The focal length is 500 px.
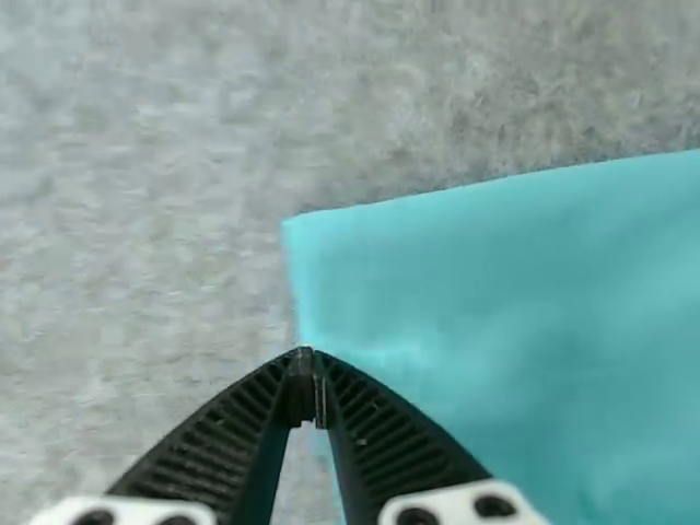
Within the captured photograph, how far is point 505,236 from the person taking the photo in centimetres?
12.2

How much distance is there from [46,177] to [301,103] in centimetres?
7.0

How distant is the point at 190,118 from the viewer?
0.13 metres

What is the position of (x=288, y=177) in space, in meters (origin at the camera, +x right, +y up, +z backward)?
(-0.013, 0.021, -0.131)

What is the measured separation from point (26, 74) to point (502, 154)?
0.398 ft

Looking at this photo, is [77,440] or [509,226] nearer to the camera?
[509,226]

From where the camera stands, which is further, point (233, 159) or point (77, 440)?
point (77, 440)

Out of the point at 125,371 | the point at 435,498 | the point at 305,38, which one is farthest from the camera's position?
the point at 125,371

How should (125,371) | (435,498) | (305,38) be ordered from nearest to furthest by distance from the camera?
(435,498), (305,38), (125,371)

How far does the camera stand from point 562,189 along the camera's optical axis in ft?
0.40

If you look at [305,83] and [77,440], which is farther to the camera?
[77,440]

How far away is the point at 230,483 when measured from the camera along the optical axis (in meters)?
0.08

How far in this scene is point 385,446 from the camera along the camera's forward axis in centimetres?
8.8

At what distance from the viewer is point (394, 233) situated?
129mm

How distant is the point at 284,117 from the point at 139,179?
0.04 m

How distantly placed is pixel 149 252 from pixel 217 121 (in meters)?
0.04

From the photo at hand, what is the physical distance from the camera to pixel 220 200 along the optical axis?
0.438ft

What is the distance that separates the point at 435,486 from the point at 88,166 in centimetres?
11.3

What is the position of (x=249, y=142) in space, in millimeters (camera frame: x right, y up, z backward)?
(-23, 30, -129)

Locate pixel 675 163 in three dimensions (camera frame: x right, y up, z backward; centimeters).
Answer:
(8.0, 2.2, -11.8)

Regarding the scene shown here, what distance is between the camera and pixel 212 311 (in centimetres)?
14.4

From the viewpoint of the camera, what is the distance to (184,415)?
0.509ft

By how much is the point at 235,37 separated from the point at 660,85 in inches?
4.11
